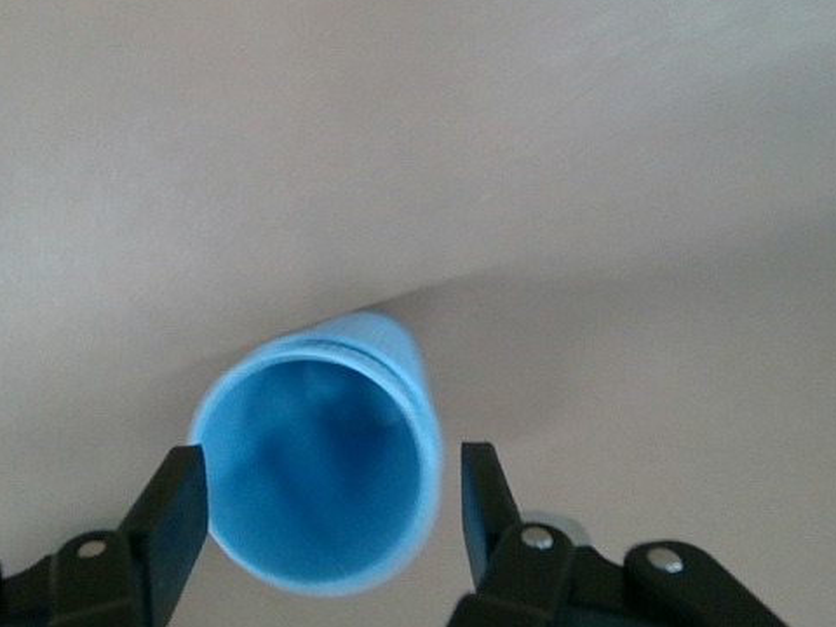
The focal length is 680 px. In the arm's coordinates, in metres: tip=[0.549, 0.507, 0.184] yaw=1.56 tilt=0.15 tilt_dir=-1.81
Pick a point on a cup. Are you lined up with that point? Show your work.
Cup: at (321, 438)
Spot straight below the gripper: (381, 369)
Error right in the image ≈ -0.035 m
Error up in the image ≈ -0.048 m
Image right, in the arm's axes = (cos(yaw), sin(yaw)) = (cos(1.56), sin(1.56)) = (0.011, 1.000)
Image up, in the arm's axes = (-sin(yaw), cos(yaw)) = (-1.000, 0.011)
Move = error right * image right + error up * image up = -0.035 * (0.011, 1.000) + (-0.048) * (-1.000, 0.011) = (0.048, -0.036) m
New position = tip + move = (0.549, 0.507) + (0.048, -0.036) = (0.597, 0.471) m
Length of the move = sqrt(0.048^2 + (-0.036)^2) = 0.060 m
Lined up (within 0.02 m)? 0.060 >= 0.02, so no
